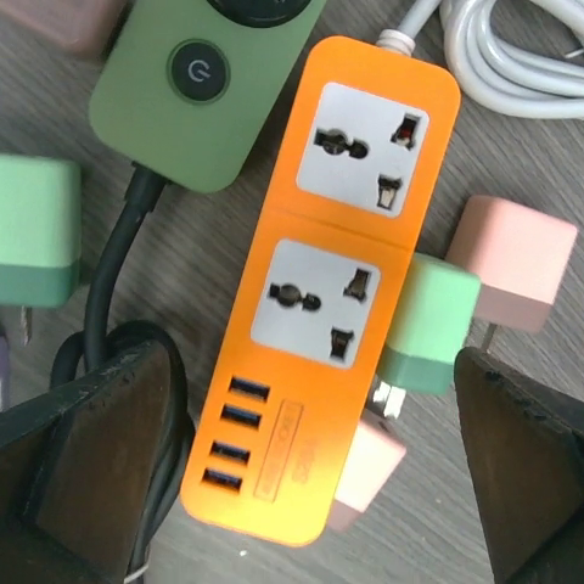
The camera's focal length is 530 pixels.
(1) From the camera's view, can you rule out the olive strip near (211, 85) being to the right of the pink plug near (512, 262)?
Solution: yes
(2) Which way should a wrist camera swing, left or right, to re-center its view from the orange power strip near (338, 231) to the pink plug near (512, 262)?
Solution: right
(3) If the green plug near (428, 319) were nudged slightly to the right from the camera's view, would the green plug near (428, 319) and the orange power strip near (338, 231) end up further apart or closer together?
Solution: further apart
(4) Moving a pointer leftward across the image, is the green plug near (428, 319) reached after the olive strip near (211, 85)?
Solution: no
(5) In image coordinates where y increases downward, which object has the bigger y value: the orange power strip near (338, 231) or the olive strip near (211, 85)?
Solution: the orange power strip
